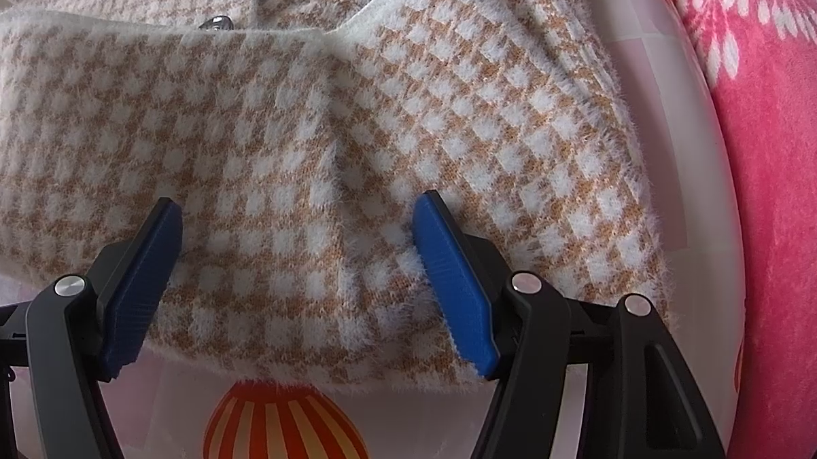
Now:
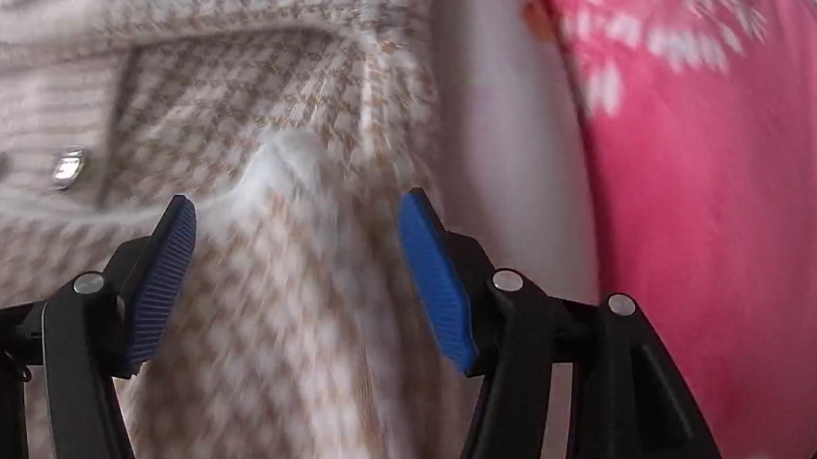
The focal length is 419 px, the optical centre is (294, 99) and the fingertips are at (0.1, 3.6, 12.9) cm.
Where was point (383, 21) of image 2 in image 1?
out of view
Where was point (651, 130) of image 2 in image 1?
[770, 92]
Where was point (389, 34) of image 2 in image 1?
out of view
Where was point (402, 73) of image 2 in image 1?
out of view
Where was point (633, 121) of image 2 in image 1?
[754, 85]
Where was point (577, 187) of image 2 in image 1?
[716, 141]
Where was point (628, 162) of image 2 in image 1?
[754, 124]
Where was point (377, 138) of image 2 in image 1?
[546, 6]
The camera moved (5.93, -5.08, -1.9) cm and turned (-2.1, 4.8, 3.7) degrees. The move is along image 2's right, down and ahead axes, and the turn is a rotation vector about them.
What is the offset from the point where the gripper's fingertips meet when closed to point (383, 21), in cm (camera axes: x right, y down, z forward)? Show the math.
Match in image 1: out of view, so can't triangulate
Depth ≈ 18.6 cm
Right of the camera ≈ 4.1 cm
Down from the camera ≈ -3.6 cm
Offset = (right, down, depth) - fingertips = (4.1, -3.6, 18.6) - (0.1, 3.6, 12.9) = (4.0, -7.2, 5.7) cm
Would the fingertips close on that exact spot? no
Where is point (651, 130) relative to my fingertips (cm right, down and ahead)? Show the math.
Match in image 1: (770, 92)
Lens distortion: too large to triangulate
Depth ≈ 14.0 cm
Right of the camera ≈ 16.4 cm
Down from the camera ≈ 1.4 cm
Offset = (right, down, depth) - fingertips = (16.4, 1.4, 14.0) - (0.1, 3.6, 12.9) = (16.3, -2.2, 1.1) cm
Would the fingertips close on that exact spot? no
